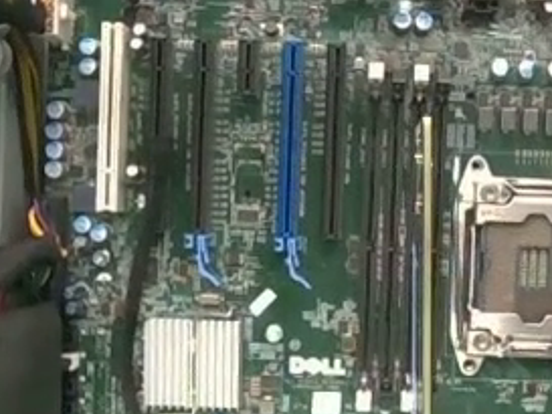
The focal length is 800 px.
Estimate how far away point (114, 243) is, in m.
0.374
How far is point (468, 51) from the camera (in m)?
0.371
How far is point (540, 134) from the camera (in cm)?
37.4
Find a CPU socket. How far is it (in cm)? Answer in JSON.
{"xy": [530, 255], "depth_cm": 37.3}
